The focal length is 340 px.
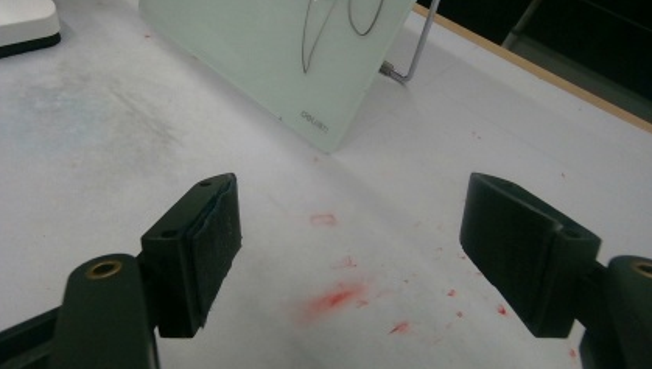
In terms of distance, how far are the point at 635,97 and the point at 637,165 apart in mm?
1362

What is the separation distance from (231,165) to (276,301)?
8.5 cm

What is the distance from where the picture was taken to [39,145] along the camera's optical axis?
175 mm

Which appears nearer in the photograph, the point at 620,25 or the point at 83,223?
the point at 83,223

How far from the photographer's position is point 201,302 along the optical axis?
71mm

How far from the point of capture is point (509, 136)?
0.289 m

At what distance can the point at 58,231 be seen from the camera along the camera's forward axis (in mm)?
148

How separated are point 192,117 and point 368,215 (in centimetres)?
12.7

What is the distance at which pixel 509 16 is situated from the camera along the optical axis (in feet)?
4.647

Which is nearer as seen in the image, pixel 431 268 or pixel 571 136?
pixel 431 268

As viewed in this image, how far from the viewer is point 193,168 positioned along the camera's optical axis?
7.44 inches

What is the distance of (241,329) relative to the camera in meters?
0.140

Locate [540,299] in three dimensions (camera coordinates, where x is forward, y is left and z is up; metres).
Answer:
(0.074, -0.047, -0.025)

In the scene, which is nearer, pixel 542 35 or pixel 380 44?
pixel 380 44

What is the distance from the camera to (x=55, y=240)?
145mm

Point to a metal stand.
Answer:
(420,50)

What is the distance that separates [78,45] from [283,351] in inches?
9.77

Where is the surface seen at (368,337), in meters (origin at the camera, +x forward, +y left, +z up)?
(0.150, -0.019, -0.068)
